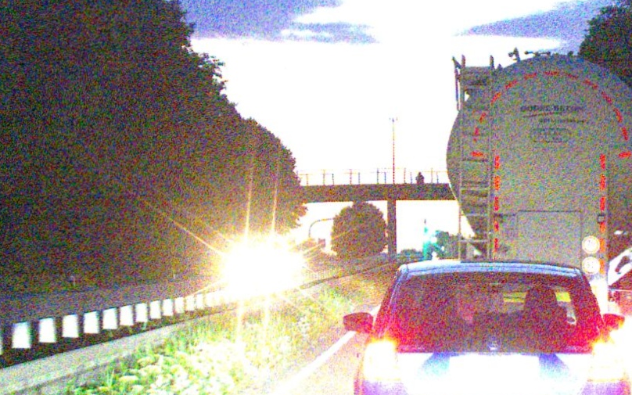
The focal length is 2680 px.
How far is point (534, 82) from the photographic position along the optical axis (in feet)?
99.3

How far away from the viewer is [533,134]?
30.3m

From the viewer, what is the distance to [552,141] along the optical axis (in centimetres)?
3021

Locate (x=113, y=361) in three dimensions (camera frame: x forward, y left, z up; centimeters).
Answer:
(2188, 164, -132)

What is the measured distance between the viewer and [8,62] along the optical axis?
262 feet

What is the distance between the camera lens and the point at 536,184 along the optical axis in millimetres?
30140

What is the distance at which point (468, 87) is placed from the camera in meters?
30.5

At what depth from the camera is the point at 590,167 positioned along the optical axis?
30094mm

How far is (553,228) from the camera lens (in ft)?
98.3

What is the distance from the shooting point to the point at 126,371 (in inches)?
856

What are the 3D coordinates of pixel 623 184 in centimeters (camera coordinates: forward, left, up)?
(2989, -343, 14)
